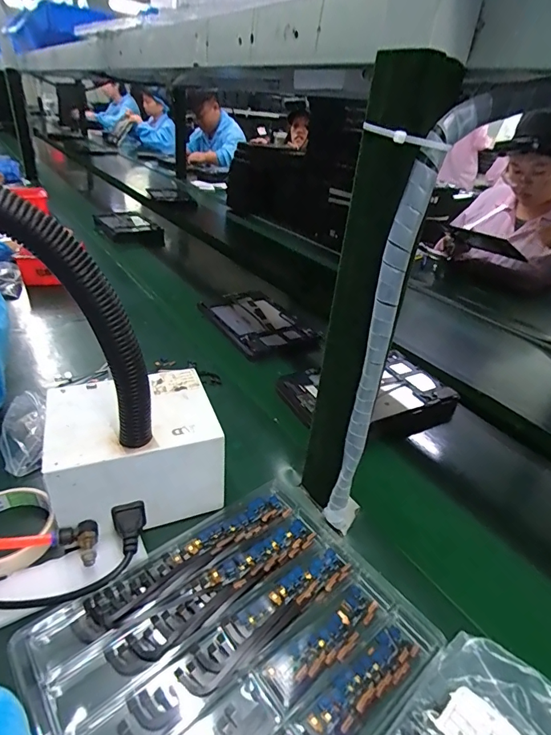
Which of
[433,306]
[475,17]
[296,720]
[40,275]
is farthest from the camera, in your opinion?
[433,306]

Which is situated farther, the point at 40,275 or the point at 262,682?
the point at 40,275

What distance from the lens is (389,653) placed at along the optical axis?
0.340 metres

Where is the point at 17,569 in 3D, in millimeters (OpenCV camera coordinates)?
(-228, 178, 372)

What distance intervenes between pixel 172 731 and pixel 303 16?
565 millimetres

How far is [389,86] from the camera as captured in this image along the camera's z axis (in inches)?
10.53

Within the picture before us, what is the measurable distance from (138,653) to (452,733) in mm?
232

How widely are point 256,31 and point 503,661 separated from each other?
1.956ft

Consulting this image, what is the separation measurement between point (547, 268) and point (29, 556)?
1.459 m

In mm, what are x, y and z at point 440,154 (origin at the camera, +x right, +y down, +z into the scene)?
(107, -138, 274)

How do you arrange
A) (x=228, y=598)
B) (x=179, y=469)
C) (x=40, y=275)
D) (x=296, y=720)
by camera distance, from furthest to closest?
1. (x=40, y=275)
2. (x=179, y=469)
3. (x=228, y=598)
4. (x=296, y=720)

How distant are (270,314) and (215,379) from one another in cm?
27.2

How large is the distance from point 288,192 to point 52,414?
1312mm

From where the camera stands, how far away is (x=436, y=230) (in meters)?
1.527

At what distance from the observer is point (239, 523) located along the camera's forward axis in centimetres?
42.3

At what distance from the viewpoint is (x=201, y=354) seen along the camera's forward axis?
2.356ft

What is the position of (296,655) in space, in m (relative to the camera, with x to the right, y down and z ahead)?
(0.016, 0.227, 0.331)

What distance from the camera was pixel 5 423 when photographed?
539mm

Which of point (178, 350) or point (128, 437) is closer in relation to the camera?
point (128, 437)

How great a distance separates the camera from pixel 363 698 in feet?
1.026

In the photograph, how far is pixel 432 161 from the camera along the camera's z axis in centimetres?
27.2

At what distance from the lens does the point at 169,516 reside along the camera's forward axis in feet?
1.390
